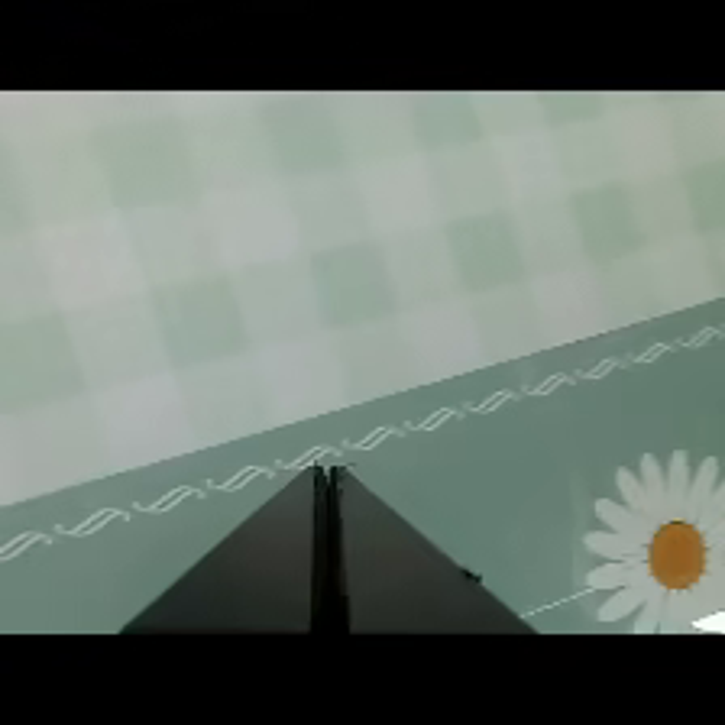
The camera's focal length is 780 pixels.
**What's the depth to point (542, 305)?
A) 72 millimeters
B) 418 millimeters
C) 233 millimeters
D) 129 millimeters**
B

**Less than 510 millimeters from the camera: is that where point (402, 419) is?
A) Yes
B) No**
A

**How far into the scene is point (658, 590), counting from the camera?
A) 431 millimeters
B) 802 millimeters**
A

**What's the distance to point (163, 315) from the camera position?
A) 360 millimeters
B) 530 millimeters**
A

**Report the point-to-point distance between point (402, 419) and point (538, 127).
A) 107 millimeters
B) 178 millimeters**
B

**Find the depth of point (37, 163).
A) 509 millimeters
B) 750 millimeters
C) 346 millimeters**
C

